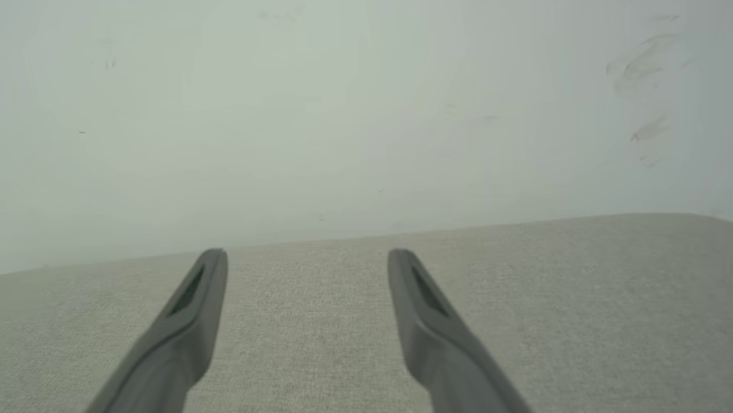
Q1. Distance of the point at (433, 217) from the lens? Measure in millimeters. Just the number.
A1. 683

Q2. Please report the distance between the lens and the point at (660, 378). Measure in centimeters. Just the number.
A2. 27.3

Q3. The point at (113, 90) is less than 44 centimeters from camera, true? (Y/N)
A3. N

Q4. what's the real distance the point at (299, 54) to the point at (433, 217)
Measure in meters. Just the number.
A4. 0.324

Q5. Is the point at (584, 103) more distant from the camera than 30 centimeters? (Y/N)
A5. Y

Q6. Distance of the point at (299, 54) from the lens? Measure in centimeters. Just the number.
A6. 58.2

